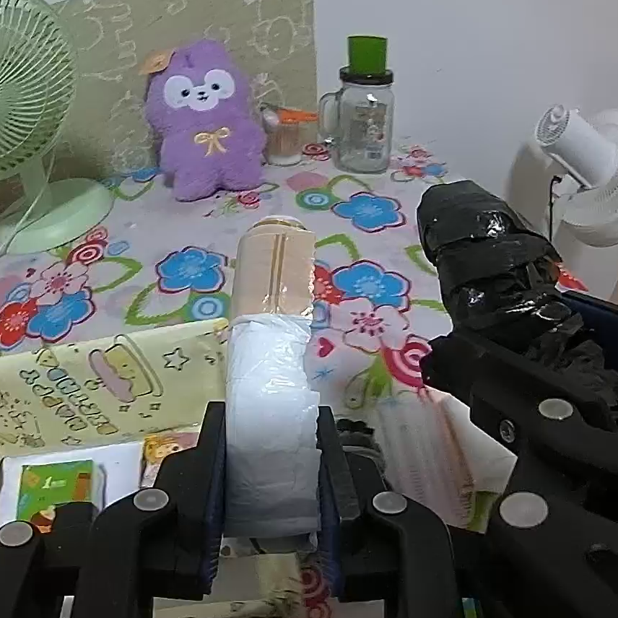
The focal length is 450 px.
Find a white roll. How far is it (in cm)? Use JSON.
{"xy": [273, 457], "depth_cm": 9.6}
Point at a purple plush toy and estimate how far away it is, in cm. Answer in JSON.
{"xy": [196, 102], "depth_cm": 51.2}
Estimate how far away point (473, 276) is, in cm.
11.3
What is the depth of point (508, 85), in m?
0.680
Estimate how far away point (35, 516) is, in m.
0.209
